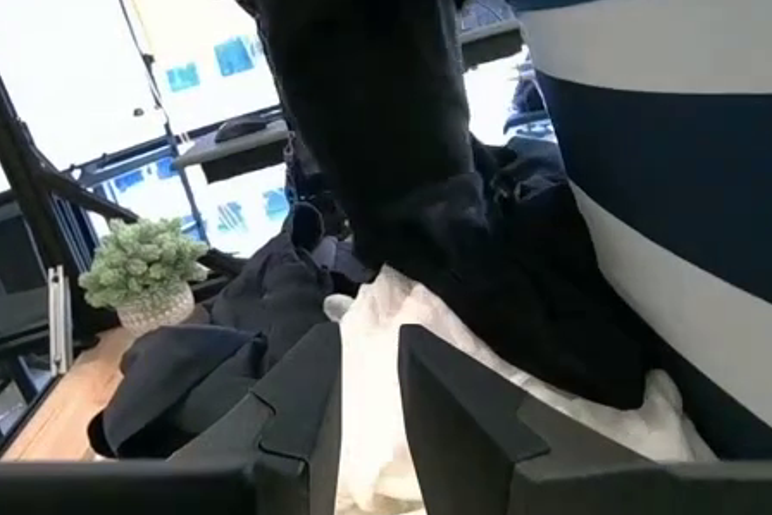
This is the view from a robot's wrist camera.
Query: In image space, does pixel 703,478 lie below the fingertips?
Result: yes
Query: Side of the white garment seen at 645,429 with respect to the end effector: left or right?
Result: right
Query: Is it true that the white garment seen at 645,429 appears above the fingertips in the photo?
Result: no
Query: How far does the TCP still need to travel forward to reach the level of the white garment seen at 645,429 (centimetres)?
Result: 11.4
